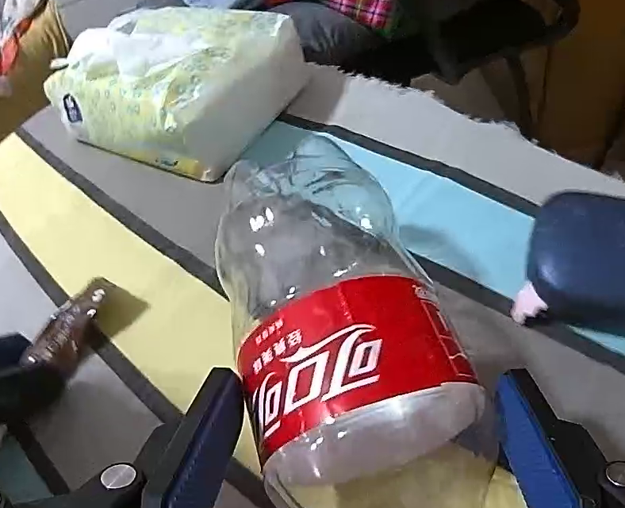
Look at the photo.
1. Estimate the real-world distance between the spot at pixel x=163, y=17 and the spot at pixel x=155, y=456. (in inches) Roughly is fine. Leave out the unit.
10
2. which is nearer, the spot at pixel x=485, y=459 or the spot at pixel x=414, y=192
spot at pixel x=485, y=459
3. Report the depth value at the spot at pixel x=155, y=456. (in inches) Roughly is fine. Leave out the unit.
3
